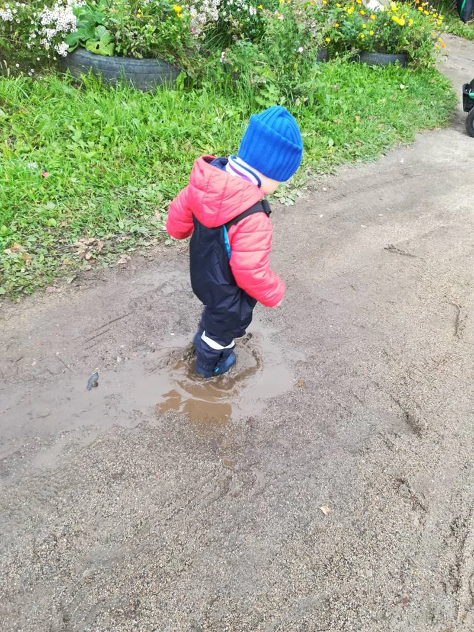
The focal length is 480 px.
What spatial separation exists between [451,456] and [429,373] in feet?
2.08

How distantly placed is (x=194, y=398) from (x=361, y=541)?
3.74ft

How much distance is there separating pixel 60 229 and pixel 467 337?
3202mm

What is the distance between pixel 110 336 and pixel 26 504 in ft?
3.81

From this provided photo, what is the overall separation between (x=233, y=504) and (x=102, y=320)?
60.5 inches

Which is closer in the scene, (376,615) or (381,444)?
(376,615)

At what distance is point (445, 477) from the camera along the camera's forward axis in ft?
8.18

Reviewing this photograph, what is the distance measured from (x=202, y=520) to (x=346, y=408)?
1077 millimetres

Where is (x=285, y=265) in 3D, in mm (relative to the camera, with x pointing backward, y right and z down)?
(-3898, 398, -415)

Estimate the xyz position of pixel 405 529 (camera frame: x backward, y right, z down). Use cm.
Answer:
(-225, 79, 100)

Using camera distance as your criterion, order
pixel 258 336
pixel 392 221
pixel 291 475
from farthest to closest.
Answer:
1. pixel 392 221
2. pixel 258 336
3. pixel 291 475

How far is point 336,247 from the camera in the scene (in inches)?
164

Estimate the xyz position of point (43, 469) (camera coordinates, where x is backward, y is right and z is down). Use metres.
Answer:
(-2.33, -0.94, 0.75)

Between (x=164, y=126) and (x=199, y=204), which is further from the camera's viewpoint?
(x=164, y=126)

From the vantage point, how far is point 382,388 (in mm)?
2943

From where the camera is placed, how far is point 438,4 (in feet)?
45.5

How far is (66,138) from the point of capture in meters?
4.76

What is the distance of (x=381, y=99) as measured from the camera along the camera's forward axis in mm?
6707

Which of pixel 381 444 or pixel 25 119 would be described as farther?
pixel 25 119

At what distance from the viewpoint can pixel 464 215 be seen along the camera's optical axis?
486 centimetres

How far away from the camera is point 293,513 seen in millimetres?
2264

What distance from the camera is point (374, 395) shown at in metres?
2.89

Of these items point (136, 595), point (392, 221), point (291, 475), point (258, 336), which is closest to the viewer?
point (136, 595)
